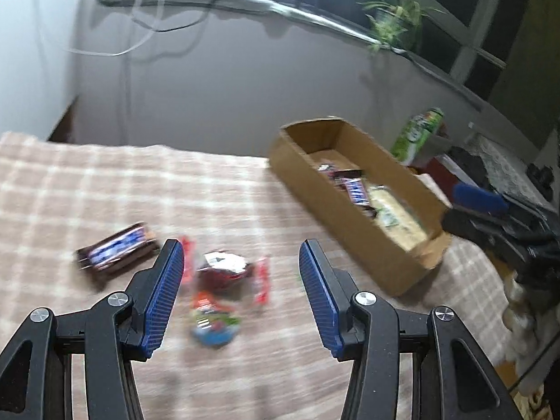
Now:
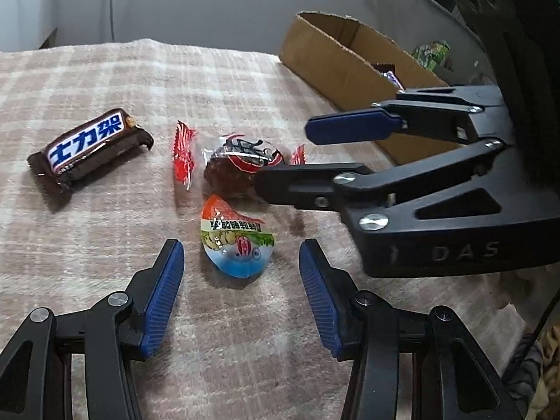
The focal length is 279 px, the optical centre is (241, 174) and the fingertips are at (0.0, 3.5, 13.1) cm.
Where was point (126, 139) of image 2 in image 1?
[146, 247]
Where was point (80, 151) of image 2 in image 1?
[114, 255]
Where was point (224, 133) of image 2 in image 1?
[214, 242]
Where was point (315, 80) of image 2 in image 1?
[294, 185]
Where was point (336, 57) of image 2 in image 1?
[308, 172]
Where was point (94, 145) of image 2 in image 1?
[124, 251]
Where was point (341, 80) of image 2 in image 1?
[312, 191]
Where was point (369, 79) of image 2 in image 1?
[332, 193]
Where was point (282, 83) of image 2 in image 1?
[266, 190]
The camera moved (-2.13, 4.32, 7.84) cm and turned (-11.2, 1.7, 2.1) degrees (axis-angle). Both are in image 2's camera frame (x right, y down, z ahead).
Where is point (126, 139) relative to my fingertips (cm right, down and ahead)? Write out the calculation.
In image 1: (146, 247)
Lens distortion: too large to triangulate
Depth by eye ≈ 15.4 cm
Right of the camera ≈ -6.8 cm
Down from the camera ≈ -2.1 cm
Offset = (right, down, depth) − fingertips = (-6.8, -2.1, 15.4) − (0.0, 3.5, 13.1) = (-6.8, -5.6, 2.3) cm
Between the fingers? no
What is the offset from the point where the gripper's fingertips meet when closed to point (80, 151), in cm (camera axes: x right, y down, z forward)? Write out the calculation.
In image 1: (114, 255)
Lens distortion: too large to triangulate
Depth by eye ≈ 13.7 cm
Right of the camera ≈ -9.0 cm
Down from the camera ≈ -1.3 cm
Offset = (right, down, depth) − fingertips = (-9.0, -1.3, 13.7) − (0.0, 3.5, 13.1) = (-9.0, -4.8, 0.6) cm
Between the fingers? no
